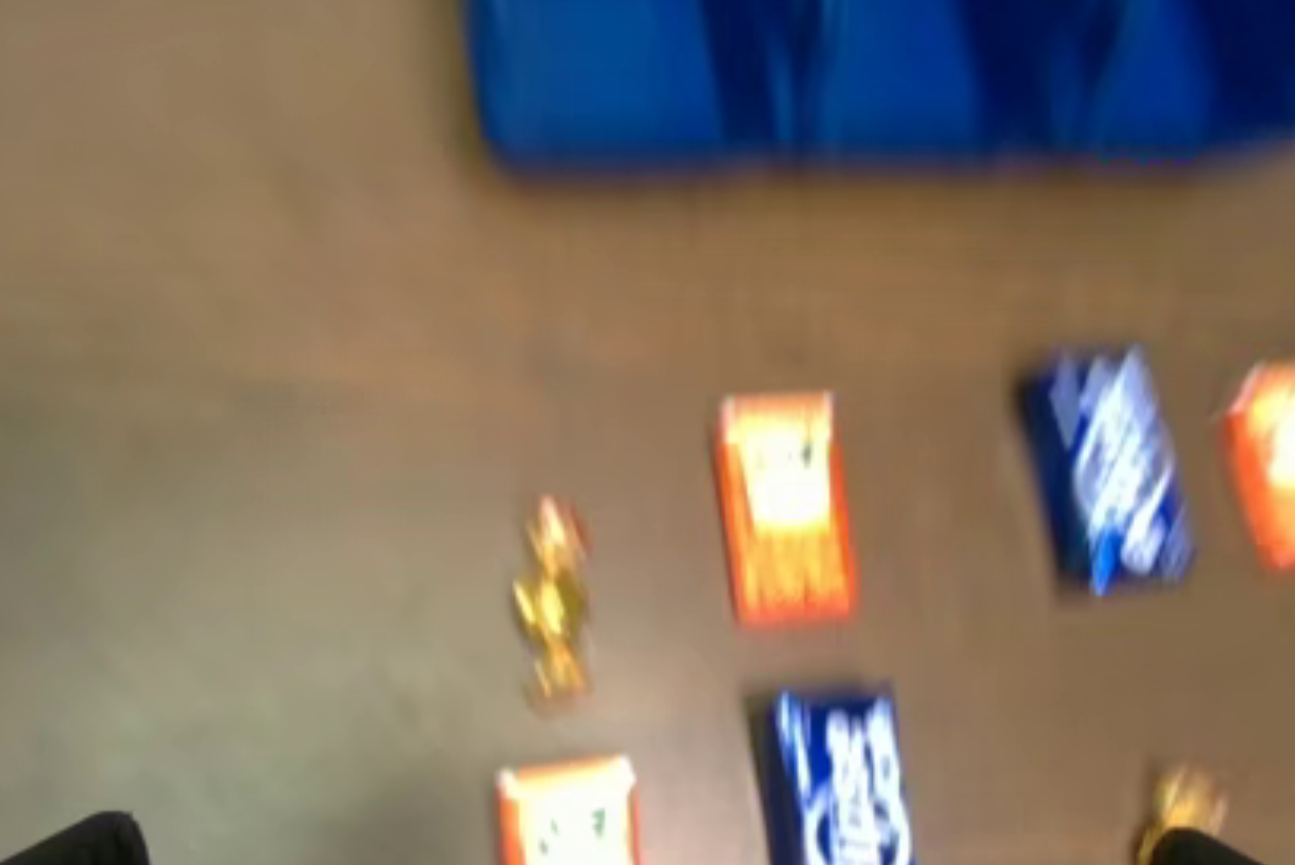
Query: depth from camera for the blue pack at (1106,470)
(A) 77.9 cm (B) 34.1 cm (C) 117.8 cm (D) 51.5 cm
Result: B
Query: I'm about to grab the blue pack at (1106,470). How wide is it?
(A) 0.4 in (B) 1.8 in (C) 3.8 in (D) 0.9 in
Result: B
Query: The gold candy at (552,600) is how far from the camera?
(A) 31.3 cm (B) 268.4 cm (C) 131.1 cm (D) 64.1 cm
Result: A
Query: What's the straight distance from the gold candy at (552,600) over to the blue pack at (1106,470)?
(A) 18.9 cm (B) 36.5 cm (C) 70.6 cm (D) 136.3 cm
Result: A
